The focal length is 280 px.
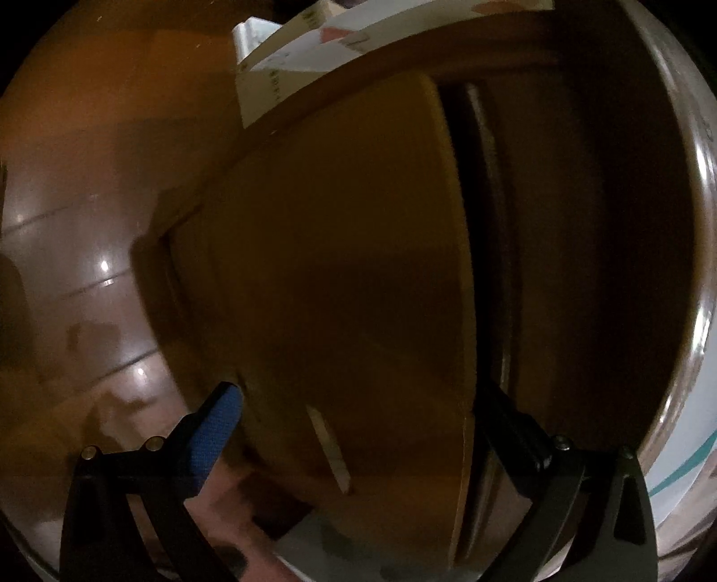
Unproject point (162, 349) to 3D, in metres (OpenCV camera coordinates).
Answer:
(-0.267, 0.062, 0.307)

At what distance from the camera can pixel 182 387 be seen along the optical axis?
0.324m

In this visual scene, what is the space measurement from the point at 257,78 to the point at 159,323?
431 millimetres

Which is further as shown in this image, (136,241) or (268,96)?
(268,96)

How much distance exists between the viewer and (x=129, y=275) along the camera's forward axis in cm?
27.1

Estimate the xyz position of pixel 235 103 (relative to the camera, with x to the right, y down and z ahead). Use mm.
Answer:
(-226, -371, 372)

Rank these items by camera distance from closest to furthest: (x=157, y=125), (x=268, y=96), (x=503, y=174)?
(x=503, y=174)
(x=157, y=125)
(x=268, y=96)

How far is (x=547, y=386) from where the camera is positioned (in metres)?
0.101

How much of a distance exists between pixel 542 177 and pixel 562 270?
36mm

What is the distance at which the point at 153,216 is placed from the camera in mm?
294

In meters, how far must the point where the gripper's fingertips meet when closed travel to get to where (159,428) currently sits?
0.350

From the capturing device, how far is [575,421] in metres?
0.092

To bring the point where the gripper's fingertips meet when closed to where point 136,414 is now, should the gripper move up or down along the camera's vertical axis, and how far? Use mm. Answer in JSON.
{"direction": "down", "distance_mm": 116}

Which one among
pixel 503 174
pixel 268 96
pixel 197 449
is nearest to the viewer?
pixel 197 449

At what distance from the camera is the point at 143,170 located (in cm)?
27.0

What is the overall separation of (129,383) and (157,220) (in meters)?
0.227

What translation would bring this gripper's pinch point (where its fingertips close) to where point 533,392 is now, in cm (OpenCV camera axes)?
(8.3, 0.7, -2.4)

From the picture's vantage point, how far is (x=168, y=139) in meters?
0.291

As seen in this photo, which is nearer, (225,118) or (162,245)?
(162,245)

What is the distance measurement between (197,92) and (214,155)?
0.442 ft

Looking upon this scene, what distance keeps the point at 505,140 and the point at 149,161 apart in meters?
0.433

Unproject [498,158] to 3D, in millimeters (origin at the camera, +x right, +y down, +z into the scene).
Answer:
(55, -57, 86)

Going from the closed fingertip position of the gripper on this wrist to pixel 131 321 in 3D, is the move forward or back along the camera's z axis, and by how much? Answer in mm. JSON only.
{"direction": "forward", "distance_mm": 143}

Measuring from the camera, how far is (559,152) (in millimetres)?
68

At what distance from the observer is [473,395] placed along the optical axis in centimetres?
9.8

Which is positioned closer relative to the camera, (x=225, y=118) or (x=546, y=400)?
(x=546, y=400)

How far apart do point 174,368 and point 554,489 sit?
0.414m
